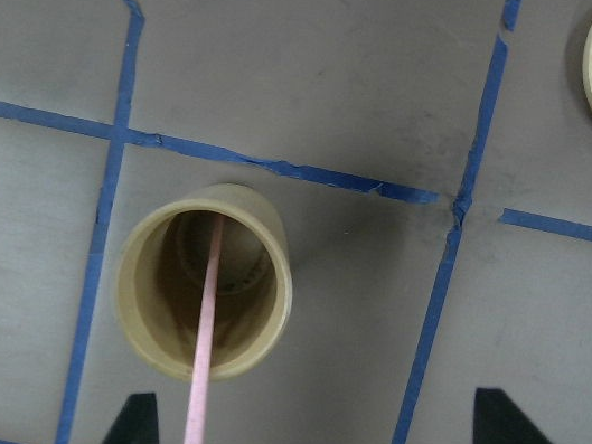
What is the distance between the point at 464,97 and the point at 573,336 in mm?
186

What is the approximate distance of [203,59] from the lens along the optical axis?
33.8 cm

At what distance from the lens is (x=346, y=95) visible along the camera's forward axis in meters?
0.34

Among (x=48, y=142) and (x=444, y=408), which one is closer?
(x=48, y=142)

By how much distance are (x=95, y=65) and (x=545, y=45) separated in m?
0.30

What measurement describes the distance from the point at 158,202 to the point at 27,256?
9.9 cm

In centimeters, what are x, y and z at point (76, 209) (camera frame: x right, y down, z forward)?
(-15.0, -0.8, 34.8)

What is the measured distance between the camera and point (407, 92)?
0.35 metres

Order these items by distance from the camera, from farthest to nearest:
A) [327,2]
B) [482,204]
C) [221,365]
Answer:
[482,204]
[327,2]
[221,365]

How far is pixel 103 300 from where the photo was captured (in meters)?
0.36

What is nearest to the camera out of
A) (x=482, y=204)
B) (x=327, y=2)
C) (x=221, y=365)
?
(x=221, y=365)

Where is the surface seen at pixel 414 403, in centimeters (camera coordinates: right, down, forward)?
(8.5, 13.0, 37.6)

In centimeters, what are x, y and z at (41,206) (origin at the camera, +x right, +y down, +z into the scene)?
(-17.3, -1.1, 34.7)

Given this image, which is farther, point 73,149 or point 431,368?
point 431,368

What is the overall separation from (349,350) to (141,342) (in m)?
0.18

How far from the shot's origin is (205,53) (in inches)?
13.27

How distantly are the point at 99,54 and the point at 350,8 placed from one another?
0.17 metres

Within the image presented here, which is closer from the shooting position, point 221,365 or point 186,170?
point 221,365

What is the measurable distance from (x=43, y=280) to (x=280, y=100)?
205 mm

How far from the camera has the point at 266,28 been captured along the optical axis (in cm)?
33.6

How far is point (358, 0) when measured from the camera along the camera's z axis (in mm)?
336

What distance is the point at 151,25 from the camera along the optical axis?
0.33 metres

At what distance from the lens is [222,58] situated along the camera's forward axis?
1.109 feet
